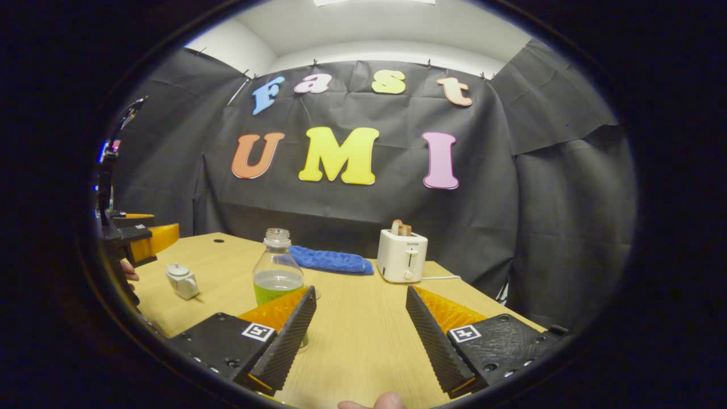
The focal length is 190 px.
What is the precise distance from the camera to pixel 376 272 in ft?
2.069

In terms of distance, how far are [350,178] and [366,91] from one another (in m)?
0.595

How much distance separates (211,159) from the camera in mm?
867

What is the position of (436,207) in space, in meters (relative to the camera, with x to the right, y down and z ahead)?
(0.327, -0.072, 0.770)

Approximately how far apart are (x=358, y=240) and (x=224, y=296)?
1.964 ft

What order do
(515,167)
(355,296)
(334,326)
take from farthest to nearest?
(515,167), (355,296), (334,326)

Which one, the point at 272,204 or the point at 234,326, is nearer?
the point at 234,326

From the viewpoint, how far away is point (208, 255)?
0.498 meters

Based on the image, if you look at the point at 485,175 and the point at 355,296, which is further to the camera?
the point at 485,175

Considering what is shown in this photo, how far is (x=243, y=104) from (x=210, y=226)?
97.0 centimetres

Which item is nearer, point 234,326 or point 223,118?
point 234,326

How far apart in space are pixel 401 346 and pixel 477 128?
105.4 centimetres

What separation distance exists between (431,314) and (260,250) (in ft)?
2.593

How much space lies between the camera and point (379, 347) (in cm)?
23.5

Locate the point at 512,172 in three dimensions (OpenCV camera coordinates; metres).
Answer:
(0.770, -0.288, 0.699)

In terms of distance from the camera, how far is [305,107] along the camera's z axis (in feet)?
2.715

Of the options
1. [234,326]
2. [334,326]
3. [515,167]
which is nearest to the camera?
[234,326]

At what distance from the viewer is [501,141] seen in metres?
0.697

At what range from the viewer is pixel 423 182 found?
774 mm

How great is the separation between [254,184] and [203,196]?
1.383 feet

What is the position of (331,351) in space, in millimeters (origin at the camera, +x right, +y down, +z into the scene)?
(-44, 221, 215)

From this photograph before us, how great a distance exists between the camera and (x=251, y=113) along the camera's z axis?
33.50 inches

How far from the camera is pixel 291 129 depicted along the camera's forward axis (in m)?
0.832
